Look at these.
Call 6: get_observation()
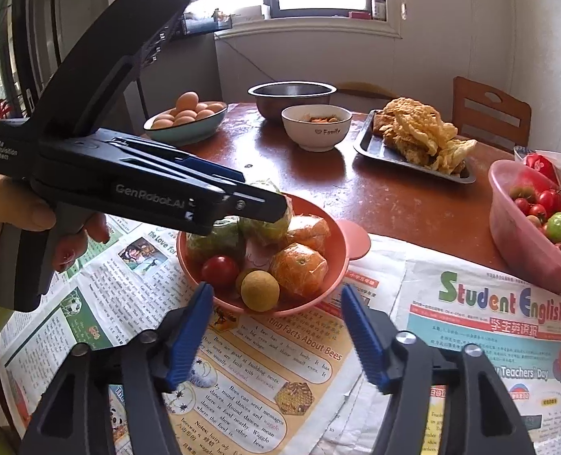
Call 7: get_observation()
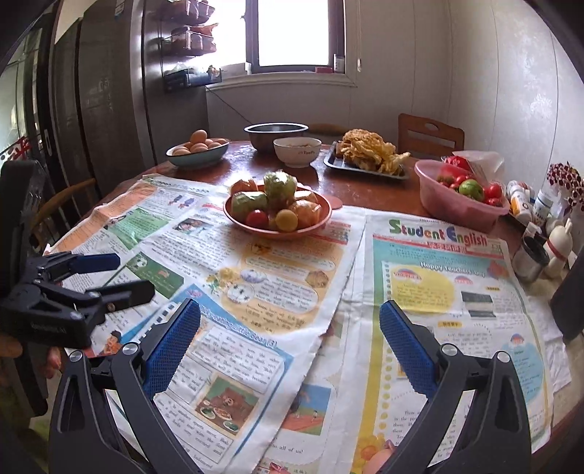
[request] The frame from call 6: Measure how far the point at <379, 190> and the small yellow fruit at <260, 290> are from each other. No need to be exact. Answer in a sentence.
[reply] The distance separating the point at <379, 190> and the small yellow fruit at <260, 290> is roughly 224 mm.
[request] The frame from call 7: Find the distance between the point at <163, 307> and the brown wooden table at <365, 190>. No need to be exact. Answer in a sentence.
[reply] In the real scene, the point at <163, 307> and the brown wooden table at <365, 190> are separated by 395 mm, point to point.
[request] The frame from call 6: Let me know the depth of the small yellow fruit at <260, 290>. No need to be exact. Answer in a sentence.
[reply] The depth of the small yellow fruit at <260, 290> is 156 mm.
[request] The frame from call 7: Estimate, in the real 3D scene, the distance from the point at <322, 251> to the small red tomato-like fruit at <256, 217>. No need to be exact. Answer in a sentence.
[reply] As the crow flies, the point at <322, 251> to the small red tomato-like fruit at <256, 217> is 91 mm.
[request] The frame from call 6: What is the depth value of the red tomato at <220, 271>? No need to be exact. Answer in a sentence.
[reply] Seen from the camera, the red tomato at <220, 271> lies at a depth of 182 mm.
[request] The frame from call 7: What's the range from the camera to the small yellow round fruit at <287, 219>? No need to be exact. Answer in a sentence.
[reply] Along the camera's viewing axis, the small yellow round fruit at <287, 219> is 257 mm out.
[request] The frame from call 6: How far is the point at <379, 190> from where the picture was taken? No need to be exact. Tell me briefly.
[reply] The point at <379, 190> is at a depth of 305 mm.
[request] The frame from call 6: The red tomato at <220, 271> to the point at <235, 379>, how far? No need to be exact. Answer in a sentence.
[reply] The real-world distance between the red tomato at <220, 271> and the point at <235, 379> is approximately 81 mm.
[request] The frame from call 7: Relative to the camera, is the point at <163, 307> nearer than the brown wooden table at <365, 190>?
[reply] yes
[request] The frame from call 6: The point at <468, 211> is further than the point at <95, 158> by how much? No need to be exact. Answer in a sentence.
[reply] Behind the point at <95, 158>, at a greater camera distance, sits the point at <468, 211>, by 197 mm.
